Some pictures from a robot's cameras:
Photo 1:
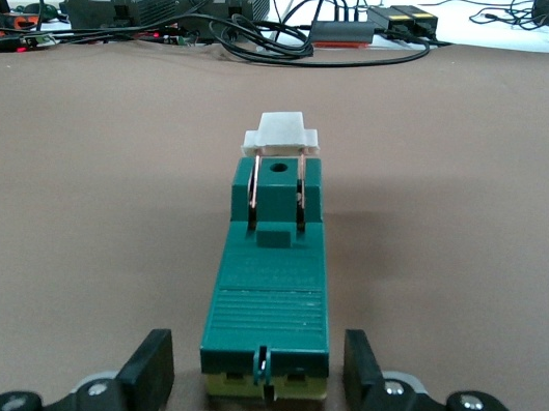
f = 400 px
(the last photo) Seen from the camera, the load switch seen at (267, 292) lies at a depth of 0.15 m.
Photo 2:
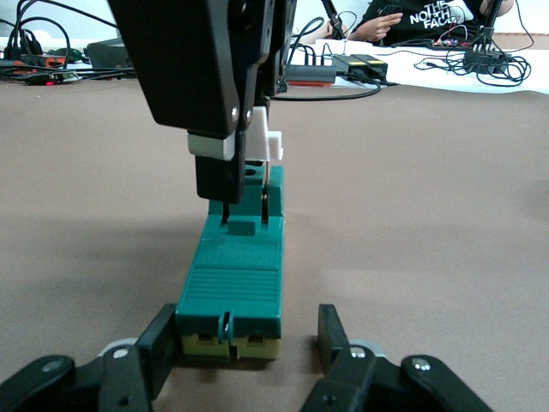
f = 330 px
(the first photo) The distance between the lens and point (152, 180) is 0.28 m.
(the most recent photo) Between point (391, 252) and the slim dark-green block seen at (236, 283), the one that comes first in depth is the slim dark-green block seen at (236, 283).
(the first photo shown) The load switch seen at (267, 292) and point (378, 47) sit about 0.52 m from each other.
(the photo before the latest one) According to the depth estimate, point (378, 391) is 0.11 m from the camera.
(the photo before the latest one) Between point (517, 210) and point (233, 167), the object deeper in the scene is point (233, 167).
